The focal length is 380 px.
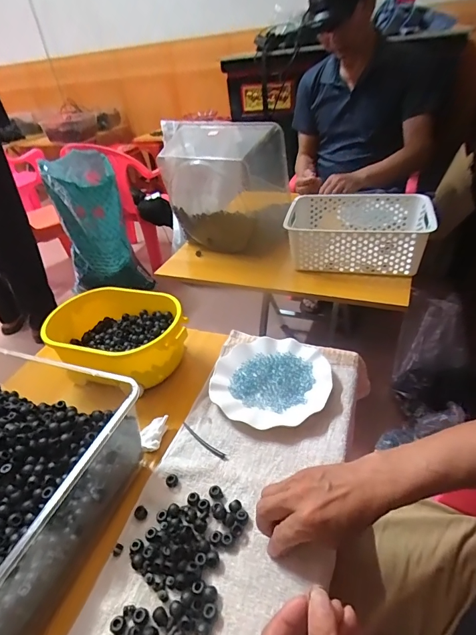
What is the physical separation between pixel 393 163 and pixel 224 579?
4.012 ft

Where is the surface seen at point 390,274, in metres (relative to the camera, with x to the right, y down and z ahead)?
(0.337, -0.095, 0.831)

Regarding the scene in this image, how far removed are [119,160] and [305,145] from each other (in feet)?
2.575

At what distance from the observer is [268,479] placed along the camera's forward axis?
1.557 ft

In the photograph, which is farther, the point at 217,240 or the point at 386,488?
the point at 217,240

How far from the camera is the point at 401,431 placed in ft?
3.234

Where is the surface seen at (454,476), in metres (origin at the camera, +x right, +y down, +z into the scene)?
(0.218, 0.159, 0.378)

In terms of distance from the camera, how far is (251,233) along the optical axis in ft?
3.007

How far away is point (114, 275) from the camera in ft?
5.541

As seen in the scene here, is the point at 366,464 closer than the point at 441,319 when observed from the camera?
Yes

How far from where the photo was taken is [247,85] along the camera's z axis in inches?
62.88

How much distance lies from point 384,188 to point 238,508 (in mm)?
1195

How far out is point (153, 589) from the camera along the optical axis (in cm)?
39.7

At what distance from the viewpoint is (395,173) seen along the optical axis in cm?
125.3

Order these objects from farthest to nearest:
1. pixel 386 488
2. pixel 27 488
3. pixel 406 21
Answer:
1. pixel 406 21
2. pixel 27 488
3. pixel 386 488

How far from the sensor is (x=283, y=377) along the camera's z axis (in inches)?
23.68

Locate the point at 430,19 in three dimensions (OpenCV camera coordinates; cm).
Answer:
(74.3, -115.4, 145.7)

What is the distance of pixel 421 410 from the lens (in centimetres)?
97.3

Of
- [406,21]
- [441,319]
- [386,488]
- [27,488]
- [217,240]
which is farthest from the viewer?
[406,21]

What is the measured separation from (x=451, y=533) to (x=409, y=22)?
1.793 metres

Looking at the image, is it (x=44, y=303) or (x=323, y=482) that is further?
(x=44, y=303)

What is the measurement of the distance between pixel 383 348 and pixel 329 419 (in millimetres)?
893

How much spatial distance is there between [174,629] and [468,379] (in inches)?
39.22
